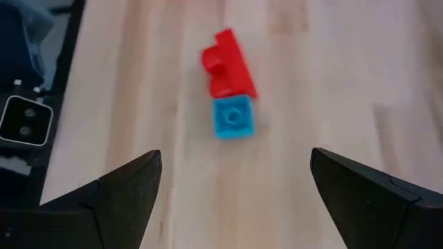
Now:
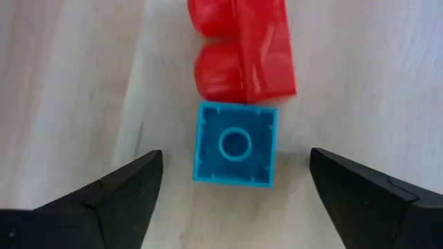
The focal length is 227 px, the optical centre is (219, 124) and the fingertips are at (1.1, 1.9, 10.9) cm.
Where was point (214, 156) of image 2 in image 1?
[224, 123]
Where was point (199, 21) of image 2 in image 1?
[207, 66]
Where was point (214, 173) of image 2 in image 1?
[225, 130]
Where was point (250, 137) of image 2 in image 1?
[239, 111]
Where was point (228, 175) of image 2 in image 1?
[232, 129]
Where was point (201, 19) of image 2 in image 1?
[208, 65]
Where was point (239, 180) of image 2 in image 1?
[237, 131]
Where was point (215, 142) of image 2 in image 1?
[224, 117]
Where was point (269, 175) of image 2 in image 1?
[251, 126]
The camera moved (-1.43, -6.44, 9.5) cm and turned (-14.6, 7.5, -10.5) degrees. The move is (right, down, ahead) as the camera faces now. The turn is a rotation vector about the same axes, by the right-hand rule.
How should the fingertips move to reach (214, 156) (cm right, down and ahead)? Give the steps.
Same point in image 1: (224, 123)
Lens distortion: small
Corrected for the turn = (224, 123) rotated by (14.6, -7.5, 10.5) degrees = (199, 62)
Shift in y = 62 − 156 = -94 px
Pixels from centre = 62 − 124 = -62 px
Depth = (focal length × move down − pixels from centre × move ahead) ÷ shift = (227 × (-6.44) − (-62) × 9.5) ÷ (-94) = (-1461.88 − (-589)) ÷ (-94) = -872.88 ÷ (-94) = 9.3 cm
Right of the camera = (x − centre x) × depth ÷ focal length = (214 − 219) × 9.3 ÷ 227 = -0.2 cm
Down from the camera = (y − centre y) × depth ÷ focal length = (156 − 124) × 9.3 ÷ 227 = 1.3 cm
Offset = (right, down, depth) − fingertips = (-0.2, 1.3, 9.3) − (1.1, 1.9, 10.9) = (-1.3, -0.6, -1.6) cm
Would the fingertips close on that exact spot? maybe
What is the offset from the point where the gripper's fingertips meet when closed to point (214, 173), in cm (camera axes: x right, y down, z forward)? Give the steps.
Same point in image 1: (225, 130)
Lens distortion: small
Corrected for the turn = (225, 130) rotated by (14.6, -7.5, 10.5) degrees = (199, 70)
Shift in y = 70 − 173 = -103 px
Pixels from centre = 70 − 124 = -54 px
Depth = (focal length × move down − pixels from centre × move ahead) ÷ shift = (227 × (-6.44) − (-54) × 9.5) ÷ (-103) = (-1461.88 − (-513)) ÷ (-103) = -948.88 ÷ (-103) = 9.2 cm
Right of the camera = (x − centre x) × depth ÷ focal length = (214 − 219) × 9.2 ÷ 227 = -0.2 cm
Down from the camera = (y − centre y) × depth ÷ focal length = (173 − 124) × 9.2 ÷ 227 = 2.0 cm
Offset = (right, down, depth) − fingertips = (-0.2, 2.0, 9.2) − (1.1, 1.9, 10.9) = (-1.3, 0.1, -1.7) cm
Would the fingertips close on that exact spot? yes
